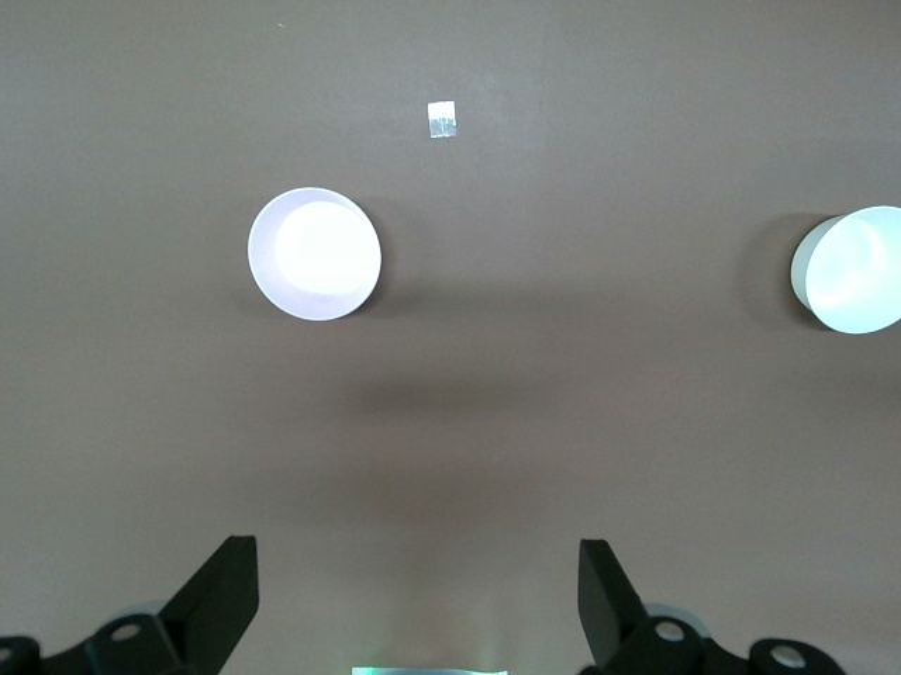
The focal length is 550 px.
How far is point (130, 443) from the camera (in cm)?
59.4
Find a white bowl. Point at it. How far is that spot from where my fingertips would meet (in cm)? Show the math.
Where the fingertips would meet: pixel (420, 549), depth ≈ 16.4 cm
White bowl: pixel (314, 253), depth ≈ 53.6 cm
Ahead = object depth - fingertip depth = 53.6 - 16.4 = 37.2 cm
Right of the fingertips ≈ -12.7 cm
Down from the fingertips ≈ -15.1 cm
Total distance = √(ahead² + right² + down²) = √(37.2² + (-12.7)² + (-15.1)²) = 42.1 cm
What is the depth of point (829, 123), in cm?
50.4
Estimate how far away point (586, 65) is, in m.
0.489
